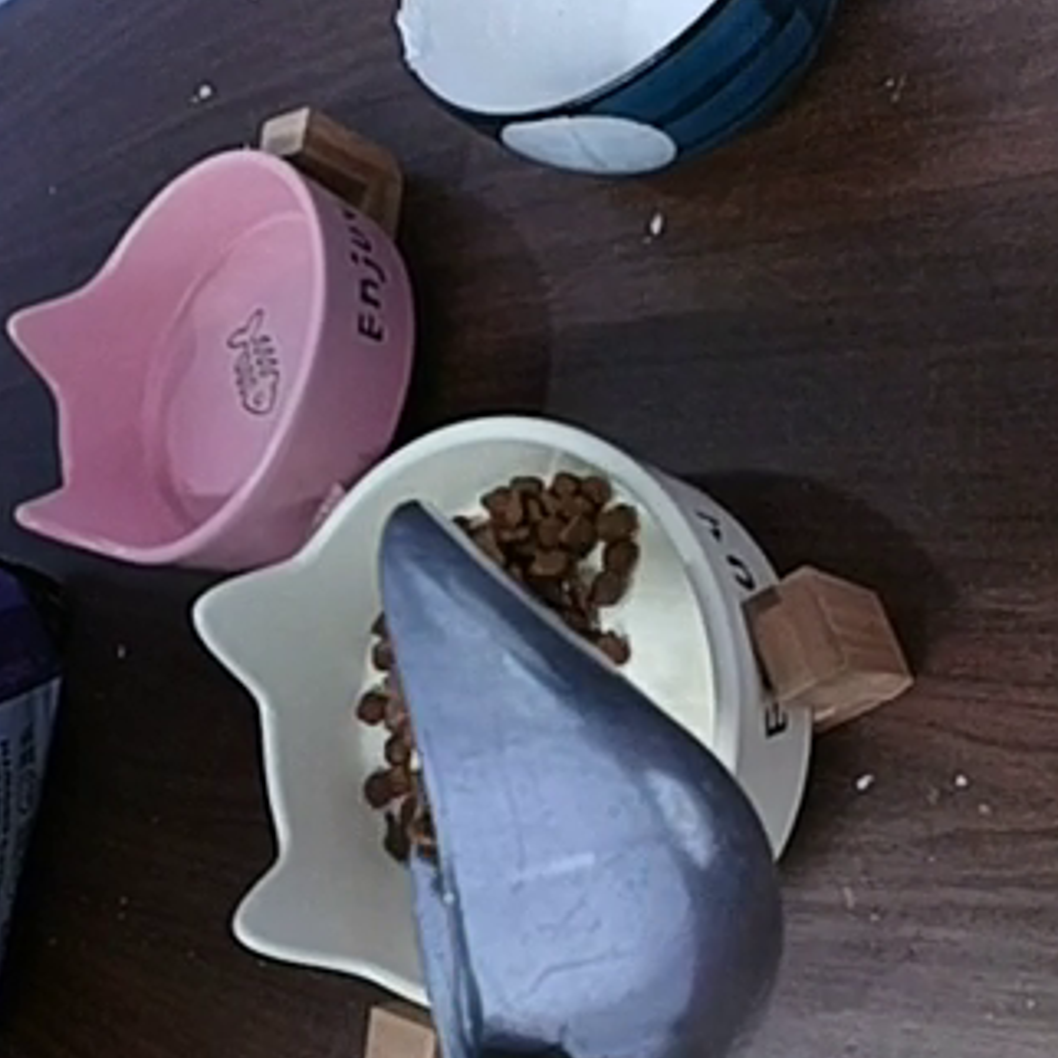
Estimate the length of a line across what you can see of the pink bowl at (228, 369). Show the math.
Actual span ≈ 13.4 cm
Edges: (38, 531), (386, 235)
Apparent span = √((386 - 38)² + (531 - 235)²) = 457 px
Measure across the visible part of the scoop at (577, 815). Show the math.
Actual span ≈ 2.8 cm
Edges: (439, 833), (742, 795)
Apparent span = √((742 - 439)² + (833 - 795)²) = 305 px
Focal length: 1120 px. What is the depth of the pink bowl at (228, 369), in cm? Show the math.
Distance = focal length × actual span / apparent span = 1120 × 13.4 / 457 = 32.8 cm
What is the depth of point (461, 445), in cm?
24.5
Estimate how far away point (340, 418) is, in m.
0.292
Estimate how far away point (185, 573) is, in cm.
38.9
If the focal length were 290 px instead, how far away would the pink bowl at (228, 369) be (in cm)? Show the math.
Distance = focal length × actual span / apparent span = 290 × 13.4 / 457 = 8.5 cm
